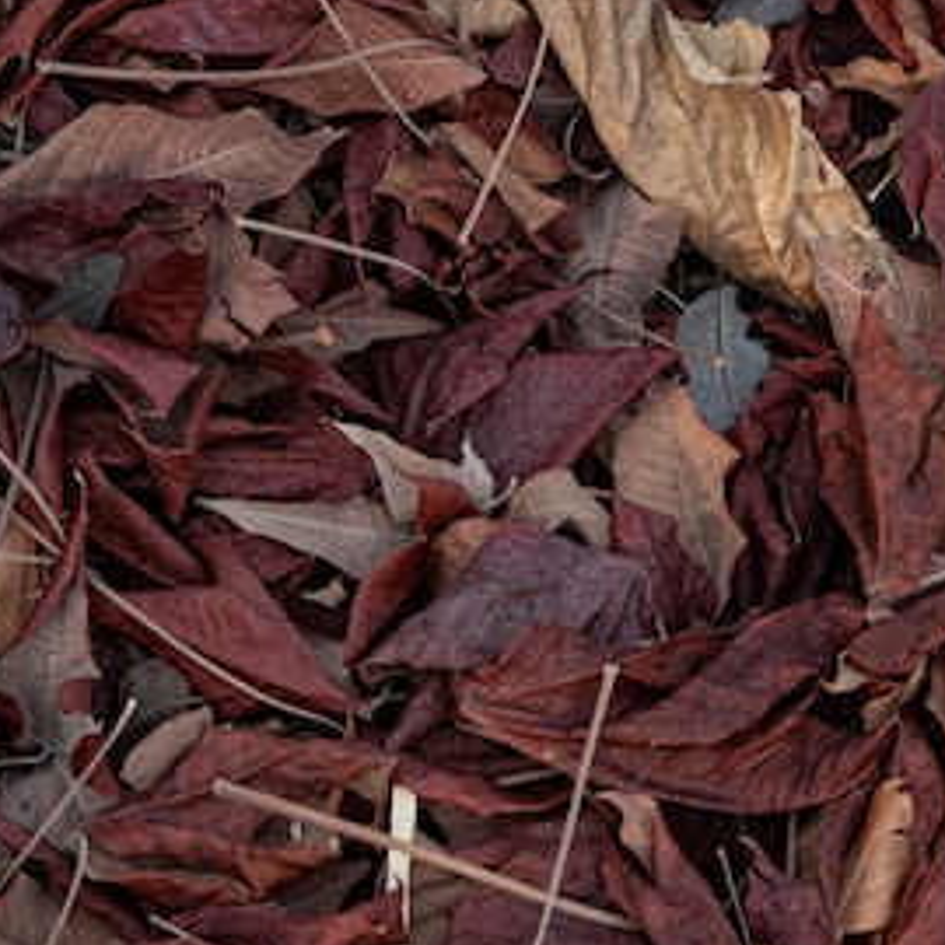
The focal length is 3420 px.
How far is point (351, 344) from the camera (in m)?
0.85
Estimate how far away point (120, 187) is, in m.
0.82
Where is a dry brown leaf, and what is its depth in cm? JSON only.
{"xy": [162, 155], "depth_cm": 83.7}
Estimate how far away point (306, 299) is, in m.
0.85
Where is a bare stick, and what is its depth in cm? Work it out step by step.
Pixel: (421, 855)
Endpoints: (211, 785), (635, 929)
Size in pixels = sqrt((635 - 211)**2 + (929 - 785)**2) = 448 px
Real size ~ 10.3 cm
Depth = focal length * real size / size in pixels = 3420 * 10.3 / 448 = 78.6 cm
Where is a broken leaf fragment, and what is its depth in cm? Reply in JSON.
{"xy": [705, 131], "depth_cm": 86.7}
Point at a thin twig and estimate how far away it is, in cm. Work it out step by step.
Pixel: (222, 75)
Endpoints: (36, 71), (425, 47)
Size in pixels = sqrt((425 - 36)**2 + (71 - 47)**2) = 390 px
Real size ~ 9.6 cm
Depth = focal length * real size / size in pixels = 3420 * 9.6 / 390 = 84.2 cm
